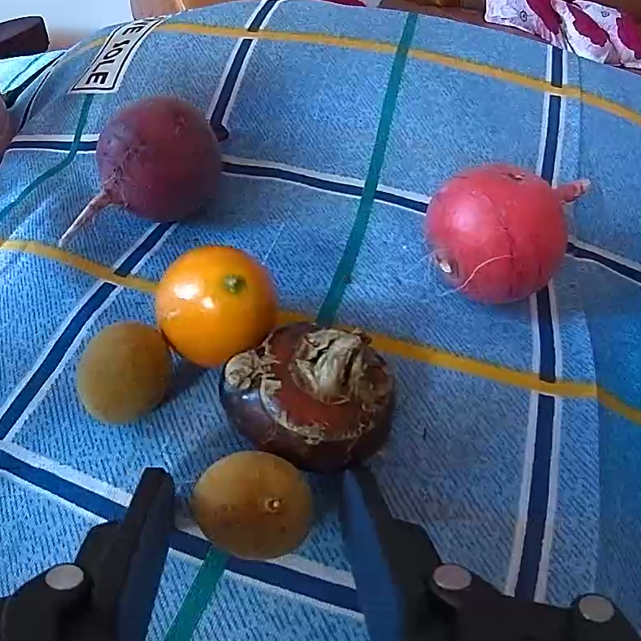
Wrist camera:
**Question:** In this photo, which edge of the papery crown faces toward the shiny orange citrus: right or left?
**Answer:** Left

**Question:** Should the camera pan left to bring the shiny orange citrus to the centre of the shot?
**Answer:** Yes

